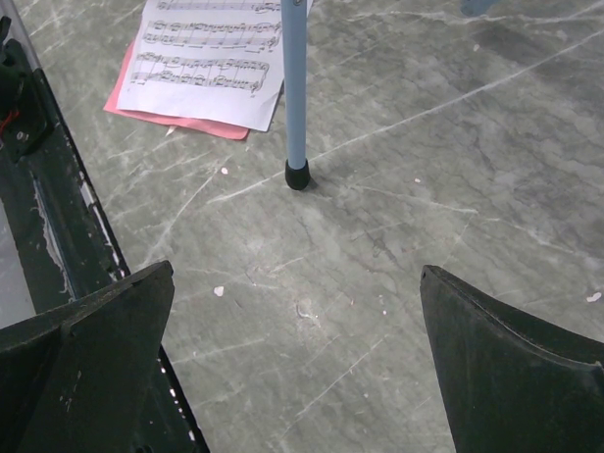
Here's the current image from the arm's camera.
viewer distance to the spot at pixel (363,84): 13.4 in
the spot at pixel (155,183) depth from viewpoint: 16.5 in
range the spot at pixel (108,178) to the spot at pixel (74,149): 3.2 in
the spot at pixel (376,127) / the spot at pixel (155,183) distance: 8.8 in
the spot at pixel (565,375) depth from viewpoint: 2.5 in
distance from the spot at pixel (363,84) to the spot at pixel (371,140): 2.0 in
